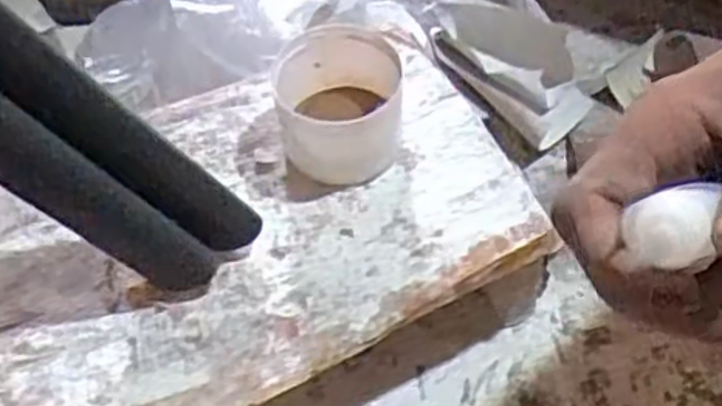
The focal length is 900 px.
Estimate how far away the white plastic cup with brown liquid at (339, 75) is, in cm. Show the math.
Edges: (339, 24), (339, 188)
Real size ≈ 8.5 cm
Size in the image = 188 − 24 = 164 px
Depth = focal length × real size / size in the image = 900 × 8.5 / 164 = 46.6 cm
